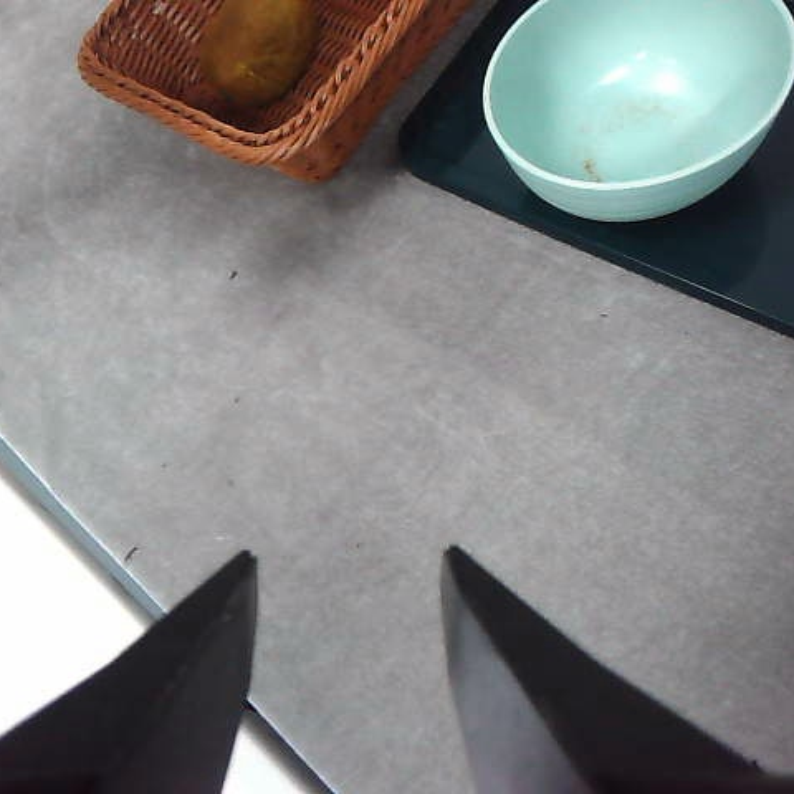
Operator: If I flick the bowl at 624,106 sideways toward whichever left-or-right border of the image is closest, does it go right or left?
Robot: Right.
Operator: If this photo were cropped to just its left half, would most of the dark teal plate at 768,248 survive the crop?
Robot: No.
